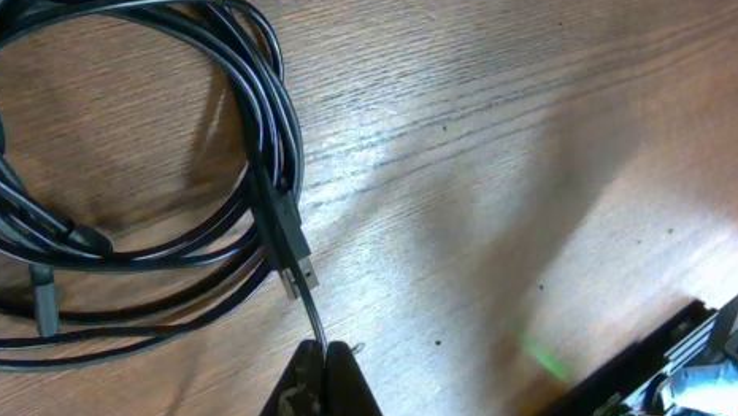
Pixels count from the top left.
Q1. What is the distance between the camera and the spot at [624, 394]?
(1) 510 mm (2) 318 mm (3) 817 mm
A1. (1)

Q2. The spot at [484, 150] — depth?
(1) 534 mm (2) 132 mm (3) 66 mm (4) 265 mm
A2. (4)

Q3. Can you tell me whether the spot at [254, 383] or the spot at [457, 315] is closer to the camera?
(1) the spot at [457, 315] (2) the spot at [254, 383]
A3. (2)

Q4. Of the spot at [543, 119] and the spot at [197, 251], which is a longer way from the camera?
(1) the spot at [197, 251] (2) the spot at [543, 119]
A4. (2)

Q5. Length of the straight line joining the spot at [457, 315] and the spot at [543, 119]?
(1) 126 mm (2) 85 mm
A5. (1)

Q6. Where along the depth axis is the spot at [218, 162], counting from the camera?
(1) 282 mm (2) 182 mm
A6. (2)

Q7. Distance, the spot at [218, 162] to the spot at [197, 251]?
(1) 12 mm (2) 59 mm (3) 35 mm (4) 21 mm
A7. (3)

